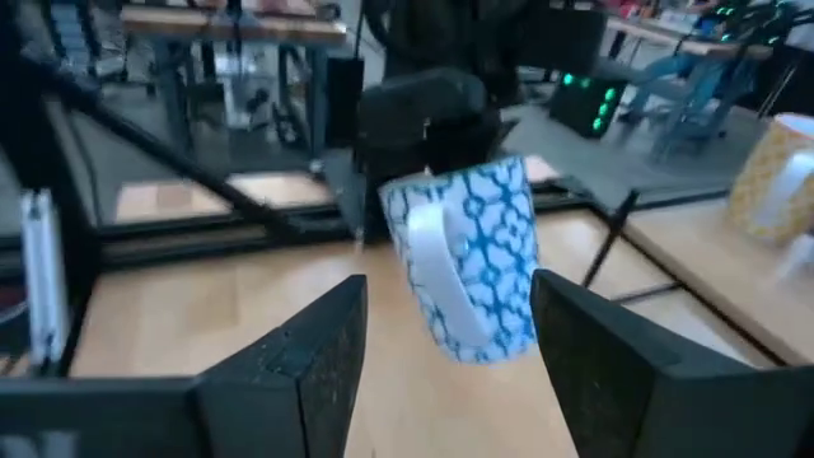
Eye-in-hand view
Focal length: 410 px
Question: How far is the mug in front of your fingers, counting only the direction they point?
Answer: 3.1 in

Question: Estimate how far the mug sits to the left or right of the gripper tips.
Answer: right by 0.7 in

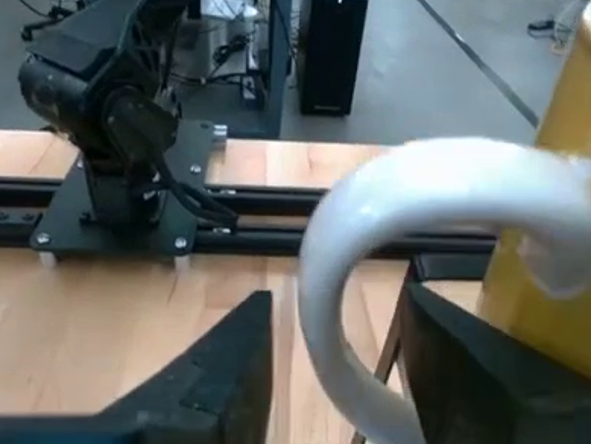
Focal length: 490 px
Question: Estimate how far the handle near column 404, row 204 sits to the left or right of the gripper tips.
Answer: right by 0.3 in

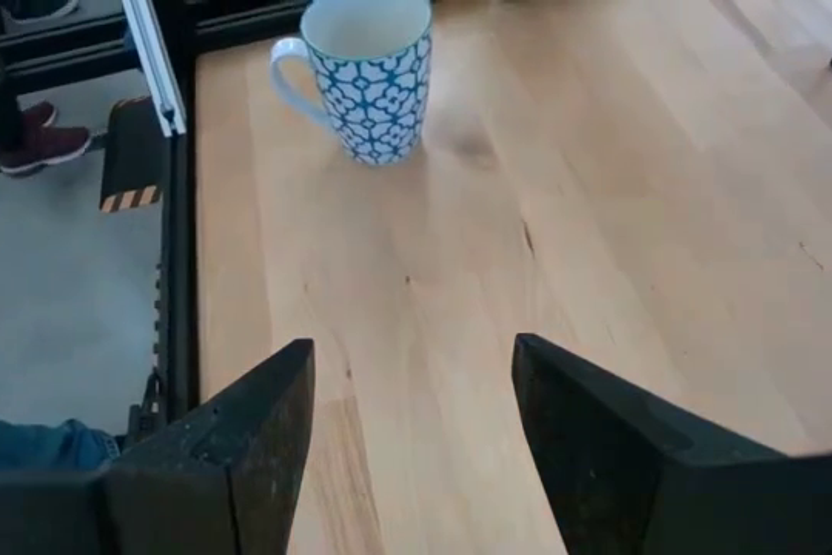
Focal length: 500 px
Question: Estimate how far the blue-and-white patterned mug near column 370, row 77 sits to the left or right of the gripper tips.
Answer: left by 0.4 in

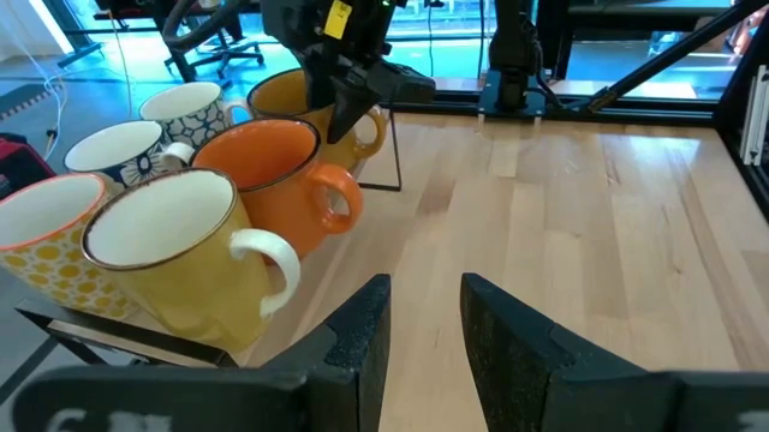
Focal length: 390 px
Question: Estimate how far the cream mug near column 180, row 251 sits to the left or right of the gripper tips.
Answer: left by 4.8 in

